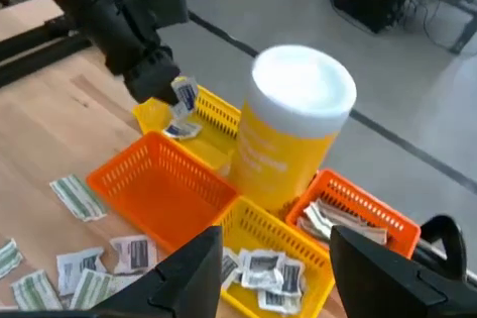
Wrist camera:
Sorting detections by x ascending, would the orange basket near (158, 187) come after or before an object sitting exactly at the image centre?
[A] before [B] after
A

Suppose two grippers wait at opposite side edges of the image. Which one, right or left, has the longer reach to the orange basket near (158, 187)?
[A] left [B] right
B

